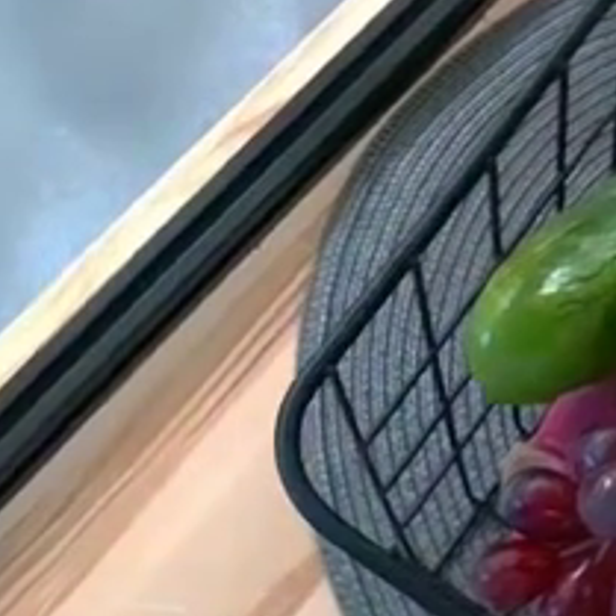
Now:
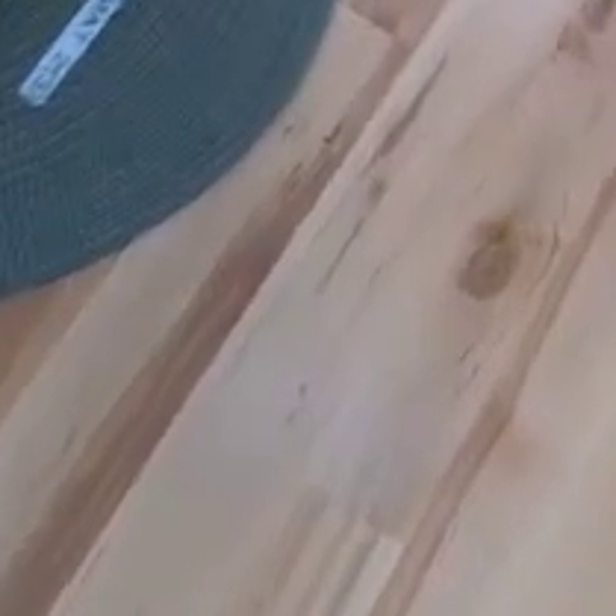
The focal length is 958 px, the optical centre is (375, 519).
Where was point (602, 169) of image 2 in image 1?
out of view
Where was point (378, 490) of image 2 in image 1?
out of view
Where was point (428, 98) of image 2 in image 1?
out of view
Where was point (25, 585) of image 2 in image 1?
out of view
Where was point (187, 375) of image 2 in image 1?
out of view
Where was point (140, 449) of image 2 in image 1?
out of view
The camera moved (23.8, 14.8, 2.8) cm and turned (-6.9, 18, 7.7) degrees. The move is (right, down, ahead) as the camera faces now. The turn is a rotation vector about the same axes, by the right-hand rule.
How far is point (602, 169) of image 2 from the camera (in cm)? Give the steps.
Same point in image 1: out of view, so can't triangulate
Estimated depth ≈ 36.6 cm
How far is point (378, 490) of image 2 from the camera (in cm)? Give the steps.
Same point in image 1: out of view, so can't triangulate
Estimated depth ≈ 32.4 cm
